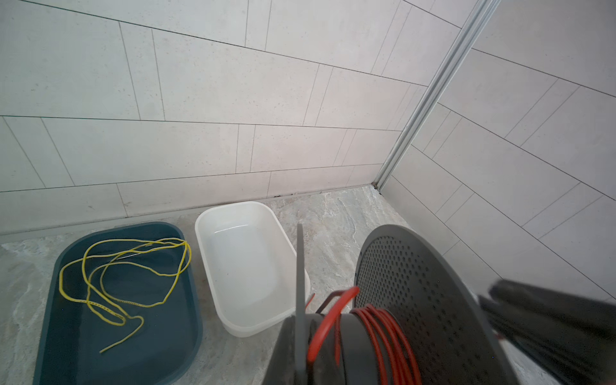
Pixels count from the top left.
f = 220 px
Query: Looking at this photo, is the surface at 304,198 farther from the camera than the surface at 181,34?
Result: Yes.
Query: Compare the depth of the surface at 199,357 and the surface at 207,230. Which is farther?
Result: The surface at 207,230.
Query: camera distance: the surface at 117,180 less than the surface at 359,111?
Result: Yes.
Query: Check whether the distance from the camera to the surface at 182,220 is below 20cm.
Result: No.
